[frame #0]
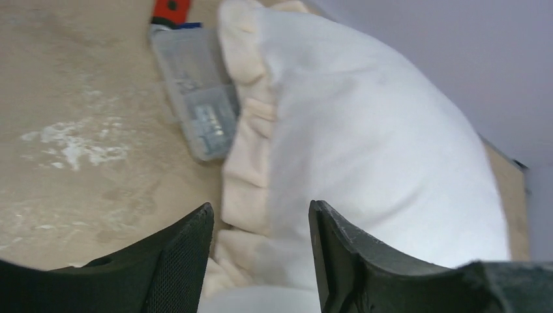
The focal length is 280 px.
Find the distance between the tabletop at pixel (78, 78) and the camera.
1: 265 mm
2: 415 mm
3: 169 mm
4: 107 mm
1
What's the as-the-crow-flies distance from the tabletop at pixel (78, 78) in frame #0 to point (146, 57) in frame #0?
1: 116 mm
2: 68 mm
2
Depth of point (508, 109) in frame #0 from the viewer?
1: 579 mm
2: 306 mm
1
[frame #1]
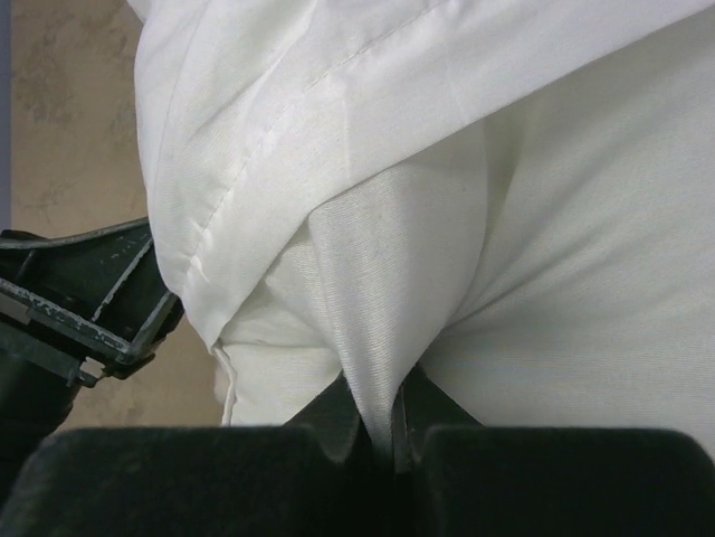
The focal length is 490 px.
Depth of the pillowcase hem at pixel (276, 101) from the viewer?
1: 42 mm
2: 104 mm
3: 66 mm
2
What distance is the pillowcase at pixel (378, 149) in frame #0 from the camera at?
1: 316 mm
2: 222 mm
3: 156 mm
2
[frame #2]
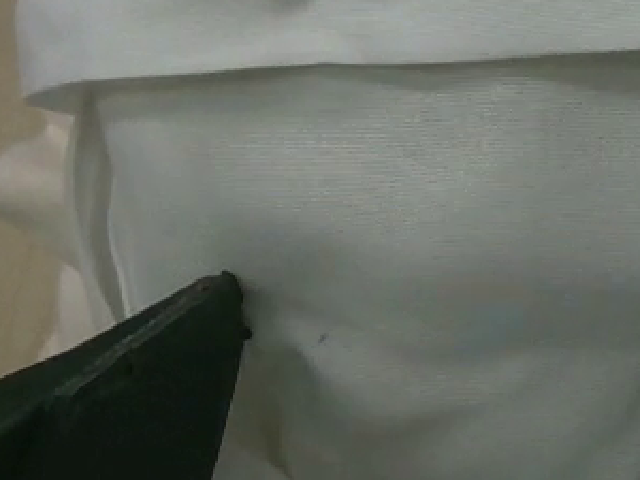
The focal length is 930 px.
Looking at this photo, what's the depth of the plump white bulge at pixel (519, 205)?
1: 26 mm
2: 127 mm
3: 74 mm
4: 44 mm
2
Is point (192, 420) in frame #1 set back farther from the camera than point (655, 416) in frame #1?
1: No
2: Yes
2
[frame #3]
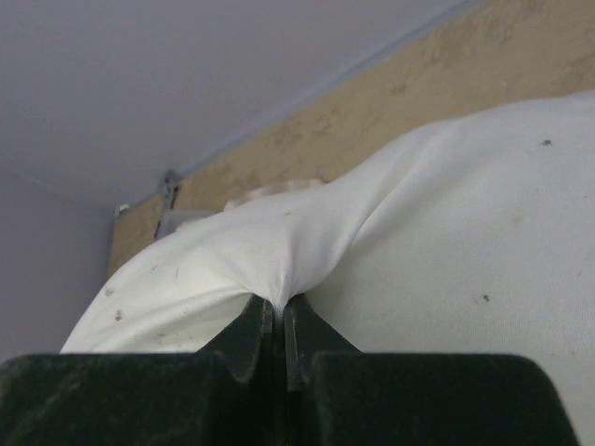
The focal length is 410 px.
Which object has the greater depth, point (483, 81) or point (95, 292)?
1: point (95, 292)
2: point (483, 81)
1
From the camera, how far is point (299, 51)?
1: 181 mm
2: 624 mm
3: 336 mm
2
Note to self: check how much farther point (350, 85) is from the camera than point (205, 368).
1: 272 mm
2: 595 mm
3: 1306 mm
2
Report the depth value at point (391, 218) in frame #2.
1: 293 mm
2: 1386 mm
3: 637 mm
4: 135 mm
4
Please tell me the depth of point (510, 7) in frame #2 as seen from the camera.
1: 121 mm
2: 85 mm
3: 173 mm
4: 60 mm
1
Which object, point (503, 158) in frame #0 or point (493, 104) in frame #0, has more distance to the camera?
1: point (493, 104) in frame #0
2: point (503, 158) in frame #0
2
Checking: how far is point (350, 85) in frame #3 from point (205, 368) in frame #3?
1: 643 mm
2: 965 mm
1
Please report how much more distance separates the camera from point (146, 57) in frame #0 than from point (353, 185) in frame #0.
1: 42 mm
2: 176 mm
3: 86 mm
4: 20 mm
3
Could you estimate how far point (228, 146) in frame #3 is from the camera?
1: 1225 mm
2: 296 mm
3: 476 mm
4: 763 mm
4
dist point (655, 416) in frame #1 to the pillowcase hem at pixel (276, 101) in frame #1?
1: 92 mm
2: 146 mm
2
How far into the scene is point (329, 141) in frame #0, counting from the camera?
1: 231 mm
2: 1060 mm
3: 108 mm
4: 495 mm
1
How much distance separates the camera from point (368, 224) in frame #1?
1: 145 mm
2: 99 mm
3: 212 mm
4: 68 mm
2
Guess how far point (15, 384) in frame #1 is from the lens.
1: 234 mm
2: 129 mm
1
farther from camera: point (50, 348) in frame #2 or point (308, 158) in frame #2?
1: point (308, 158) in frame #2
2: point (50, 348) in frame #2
2
